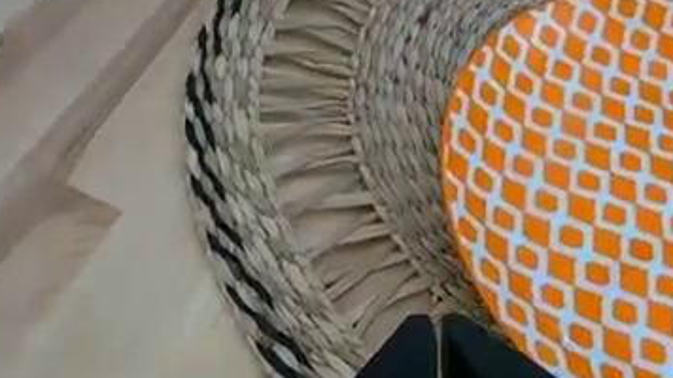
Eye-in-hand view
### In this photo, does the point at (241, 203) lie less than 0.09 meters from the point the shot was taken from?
No

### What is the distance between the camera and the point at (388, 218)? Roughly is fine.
The point at (388, 218) sits 0.23 meters from the camera.

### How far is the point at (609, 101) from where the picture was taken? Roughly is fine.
The photo places the point at (609, 101) at a depth of 0.26 meters.

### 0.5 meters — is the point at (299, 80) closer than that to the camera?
Yes

